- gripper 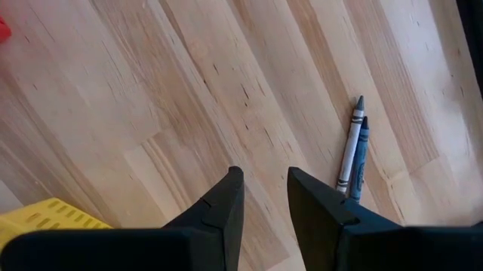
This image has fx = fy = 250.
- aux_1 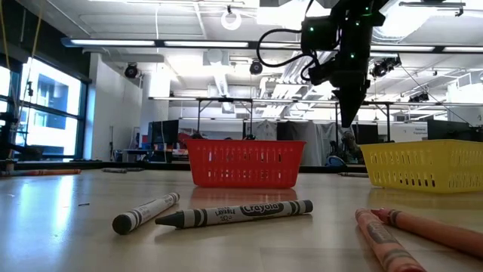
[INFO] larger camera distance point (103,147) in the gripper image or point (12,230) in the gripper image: point (103,147) in the gripper image
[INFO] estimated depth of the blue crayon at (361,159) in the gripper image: 22.6 centimetres
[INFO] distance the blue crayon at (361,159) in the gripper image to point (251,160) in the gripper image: 10.2 centimetres
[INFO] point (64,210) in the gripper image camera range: 18.4 centimetres
